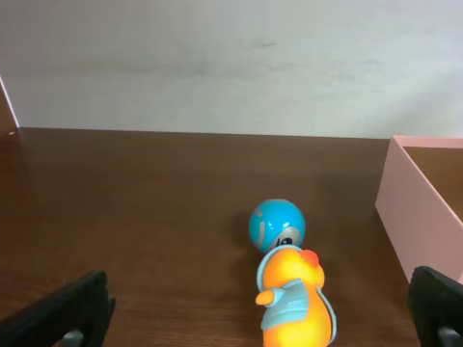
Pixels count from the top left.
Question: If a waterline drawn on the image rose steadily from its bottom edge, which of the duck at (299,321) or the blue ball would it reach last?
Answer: The blue ball

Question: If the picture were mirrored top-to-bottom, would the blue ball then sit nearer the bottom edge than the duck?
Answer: Yes

